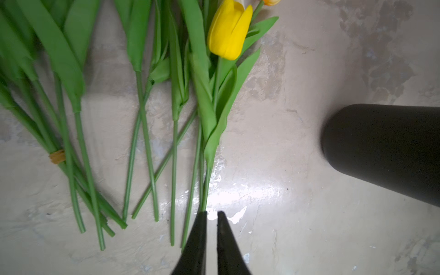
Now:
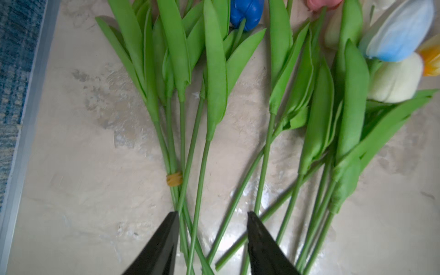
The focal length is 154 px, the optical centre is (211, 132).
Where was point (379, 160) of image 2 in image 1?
[250, 92]
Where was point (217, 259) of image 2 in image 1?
[132, 209]
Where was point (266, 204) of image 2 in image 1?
[163, 154]
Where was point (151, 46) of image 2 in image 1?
out of view
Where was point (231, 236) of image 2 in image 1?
[139, 188]
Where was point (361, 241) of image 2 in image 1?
[247, 160]
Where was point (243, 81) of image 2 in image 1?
[103, 44]
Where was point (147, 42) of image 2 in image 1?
out of view
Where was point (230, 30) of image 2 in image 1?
out of view
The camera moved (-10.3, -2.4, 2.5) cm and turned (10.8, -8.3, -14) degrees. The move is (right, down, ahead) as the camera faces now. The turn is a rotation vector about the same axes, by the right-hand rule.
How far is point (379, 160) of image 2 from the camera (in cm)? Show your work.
Match in image 1: (250, 92)
Lens distortion: small
Corrected for the turn = (250, 92) rotated by (-10.8, 8.3, 14) degrees = (279, 134)
Parallax in x = 279 - 379 = -100 px
Pixels from centre = 279 - 211 = 68 px
Depth = (focal length * move right - pixels from centre * move ahead) / parallax = (154 * (-10.3) - 68 * 2.5) / (-100) = (-1586.2 - 170) / (-100) = -1756.2 / (-100) = 17.6 cm
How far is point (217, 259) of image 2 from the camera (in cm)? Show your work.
Match in image 1: (132, 209)
Lens distortion: small, but non-square pixels can throw off triangulation
Depth by eye: about 16.9 cm
